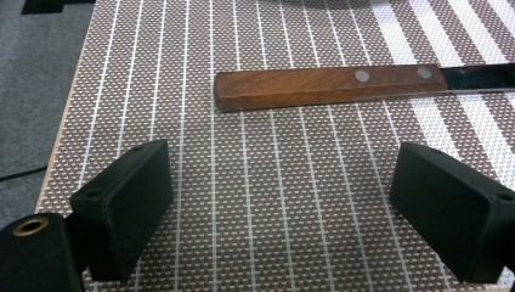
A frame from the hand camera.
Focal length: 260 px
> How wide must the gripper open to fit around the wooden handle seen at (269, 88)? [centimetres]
I'd put it at 1.5 cm.
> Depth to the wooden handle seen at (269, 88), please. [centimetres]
Approximately 10.7 cm.
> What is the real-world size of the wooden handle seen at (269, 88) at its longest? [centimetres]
Somewhere around 9.9 cm.
